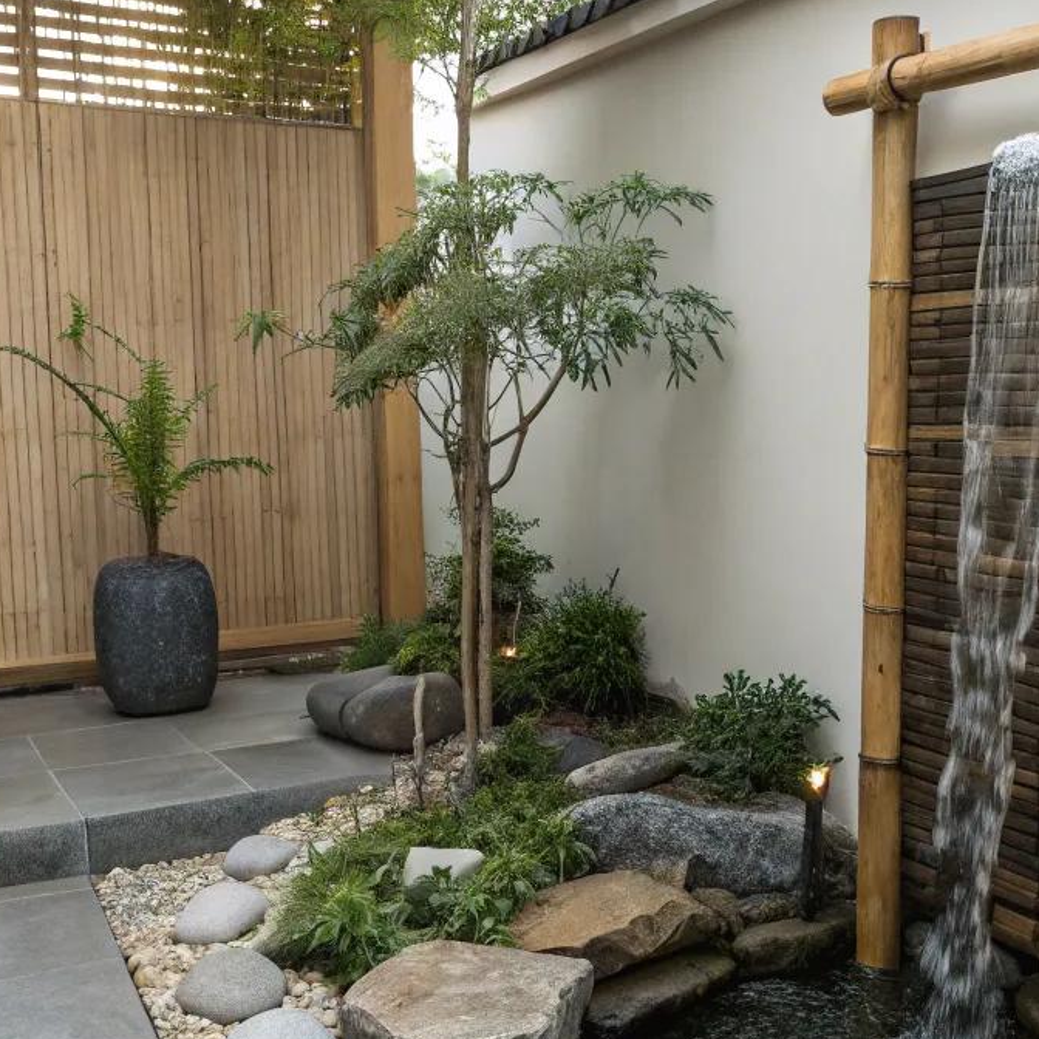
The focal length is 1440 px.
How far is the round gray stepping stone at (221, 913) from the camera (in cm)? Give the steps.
Edge pixels: (175, 938), (264, 894)
Physical size: about 28.3 cm
Size in the image = sqrt((264 - 175)^2 + (938 - 894)^2) = 99 px
Distance from the camera = focal length * physical size / size in the image = 1440 * 28.3 / 99 = 411.6 cm
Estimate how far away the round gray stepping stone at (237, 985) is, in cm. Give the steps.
Edge pixels: (176, 986), (286, 986)
Physical size: about 28.1 cm
Size in the image = 286 - 176 = 110 px
Distance from the camera = focal length * physical size / size in the image = 1440 * 28.1 / 110 = 367.9 cm
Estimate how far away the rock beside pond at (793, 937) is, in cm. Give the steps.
Edge pixels: (734, 960), (854, 931)
Physical size: about 35.4 cm
Size in the image = sqrt((854 - 734)^2 + (960 - 931)^2) = 123 px
Distance from the camera = focal length * physical size / size in the image = 1440 * 35.4 / 123 = 414.4 cm
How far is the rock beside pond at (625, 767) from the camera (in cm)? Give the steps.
Edge pixels: (565, 785), (687, 760)
Physical size: about 40.3 cm
Size in the image = sqrt((687 - 565)^2 + (785 - 760)^2) = 125 px
Distance from the camera = focal length * physical size / size in the image = 1440 * 40.3 / 125 = 464.3 cm
